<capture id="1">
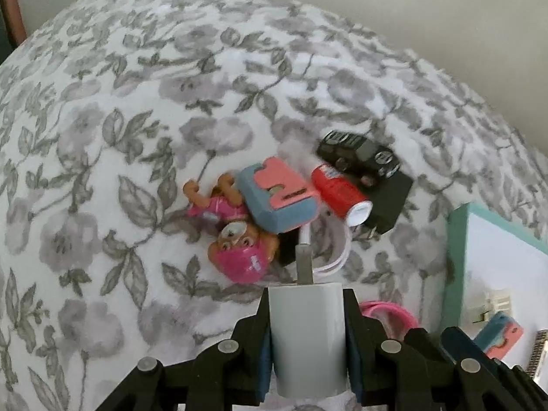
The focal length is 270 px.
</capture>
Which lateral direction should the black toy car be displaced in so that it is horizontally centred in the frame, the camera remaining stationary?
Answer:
Left.
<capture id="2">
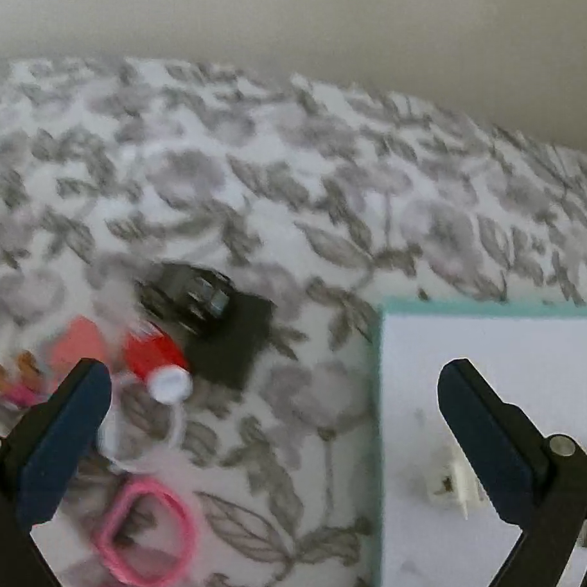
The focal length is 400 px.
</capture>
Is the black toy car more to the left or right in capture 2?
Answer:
Left.
